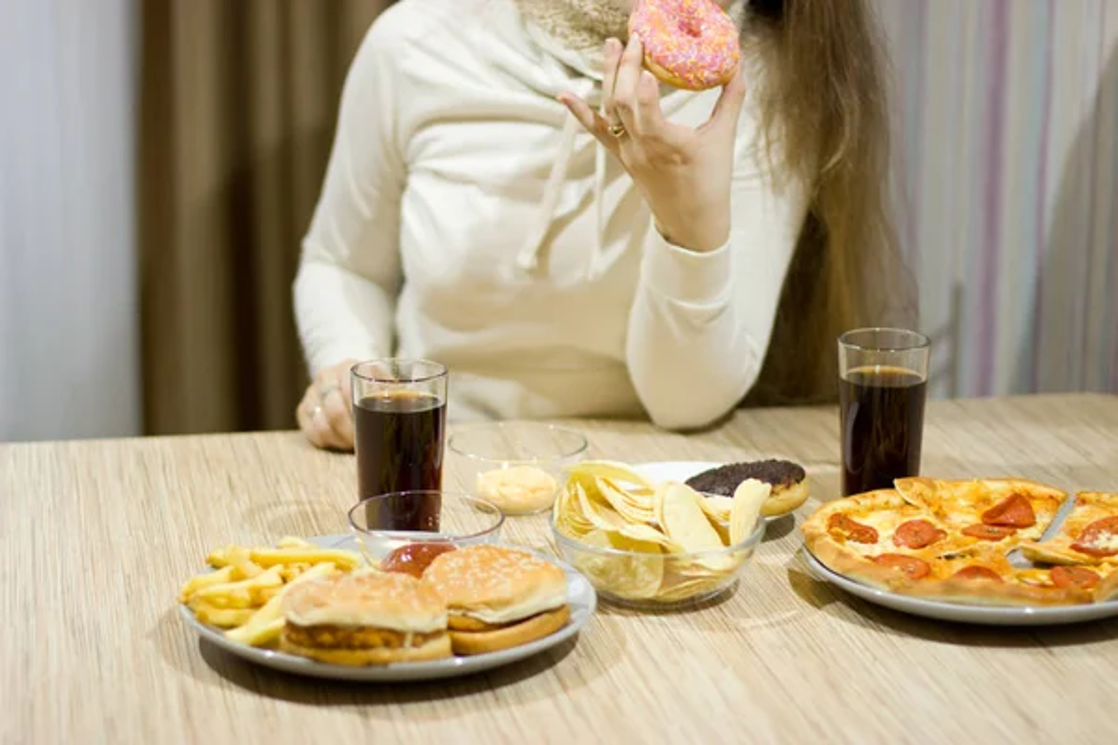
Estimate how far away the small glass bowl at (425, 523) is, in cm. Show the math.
Edge pixels: (355, 539), (498, 508)
Actual size ≈ 12.8 cm
Size in the image = √((498 − 355)² + (539 − 508)²) = 146 px
Focal length ≈ 1460 px
Distance from the camera = focal length × actual size / size in the image = 1460 × 12.8 / 146 = 128.0 cm
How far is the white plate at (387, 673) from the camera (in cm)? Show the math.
Edge pixels: (180, 605), (534, 655)
Actual size ≈ 25.9 cm
Size in the image = √((534 − 180)² + (655 − 605)²) = 358 px
Distance from the camera = focal length × actual size / size in the image = 1460 × 25.9 / 358 = 105.6 cm
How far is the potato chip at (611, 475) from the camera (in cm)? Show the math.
Edge pixels: (567, 477), (654, 484)
Actual size ≈ 7.7 cm
Size in the image = √((654 − 567)² + (484 − 477)²) = 87 px
Distance from the camera = focal length × actual size / size in the image = 1460 × 7.7 / 87 = 129.2 cm
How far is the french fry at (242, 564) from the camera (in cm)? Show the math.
Edge pixels: (233, 547), (253, 577)
Actual size ≈ 2.9 cm
Size in the image = √((253 − 233)² + (577 − 547)²) = 36 px
Distance from the camera = focal length × actual size / size in the image = 1460 × 2.9 / 36 = 117.6 cm
